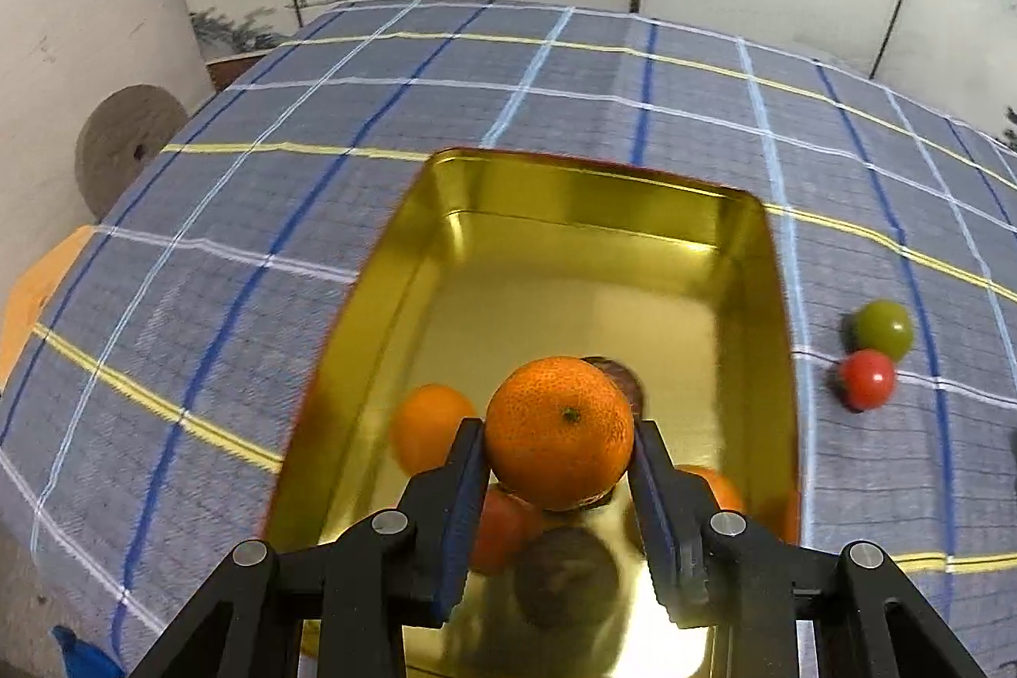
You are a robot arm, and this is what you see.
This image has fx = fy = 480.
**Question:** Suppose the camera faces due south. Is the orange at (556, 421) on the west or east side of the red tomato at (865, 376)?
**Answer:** east

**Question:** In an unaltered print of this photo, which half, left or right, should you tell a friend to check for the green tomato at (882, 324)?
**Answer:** right

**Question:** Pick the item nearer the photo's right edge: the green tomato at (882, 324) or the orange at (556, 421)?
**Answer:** the green tomato

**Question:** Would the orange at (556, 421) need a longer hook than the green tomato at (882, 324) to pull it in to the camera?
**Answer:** no

